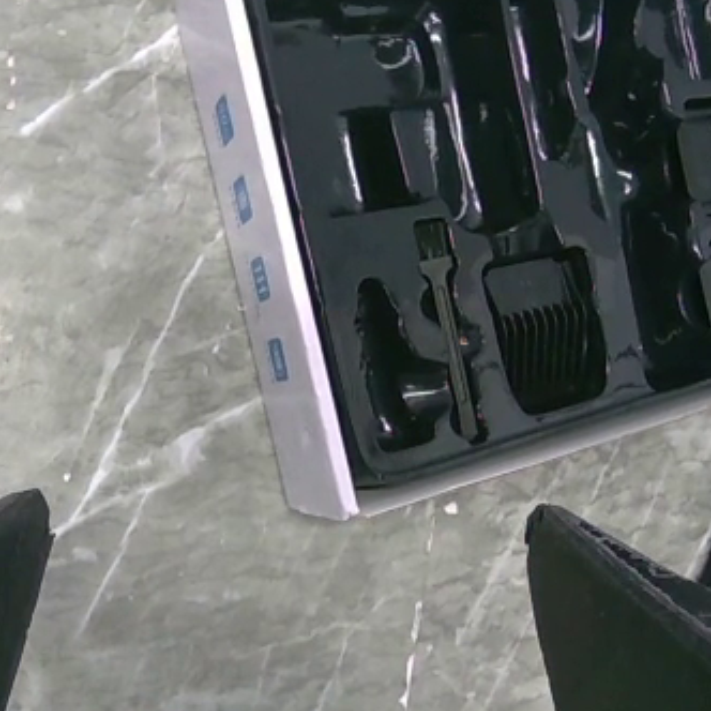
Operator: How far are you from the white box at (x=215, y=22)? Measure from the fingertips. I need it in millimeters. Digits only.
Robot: 207
